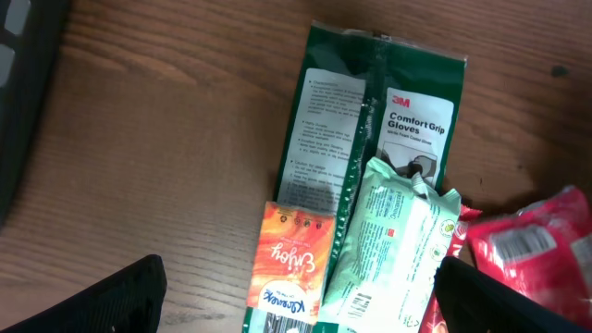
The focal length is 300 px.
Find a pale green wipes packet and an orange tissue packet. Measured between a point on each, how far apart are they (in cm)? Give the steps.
Pale green wipes packet: at (405, 217), depth ~ 21.1 cm
Orange tissue packet: at (292, 253), depth ~ 20.2 cm
Gap in the image plane ~ 8.2 cm
Depth gap = 21.1 - 20.2 = 0.9 cm
Total distance = sqrt(gap in the image plane**2 + depth gap**2) = sqrt(8.2**2 + 0.9**2) = 8.2 cm
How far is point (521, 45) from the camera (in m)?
0.267
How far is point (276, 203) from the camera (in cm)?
21.2
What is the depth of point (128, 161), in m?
0.242
